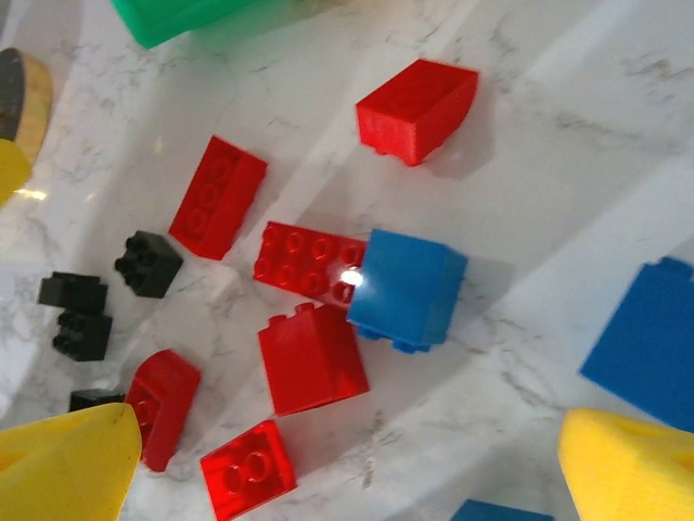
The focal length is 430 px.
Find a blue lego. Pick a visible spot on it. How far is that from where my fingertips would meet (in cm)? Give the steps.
Where the fingertips would meet: at (349, 428), depth ≈ 9.3 cm
Blue lego: at (406, 295), depth ≈ 15.8 cm
Ahead = object depth − fingertip depth = 15.8 − 9.3 = 6.5 cm
Right of the fingertips ≈ 2.1 cm
Down from the fingertips ≈ -2.4 cm
Distance = √(ahead² + right² + down²) = √(6.5² + 2.1² + (-2.4)²) = 7.2 cm
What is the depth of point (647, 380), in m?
0.118
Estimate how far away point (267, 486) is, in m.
0.189
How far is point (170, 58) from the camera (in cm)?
31.5
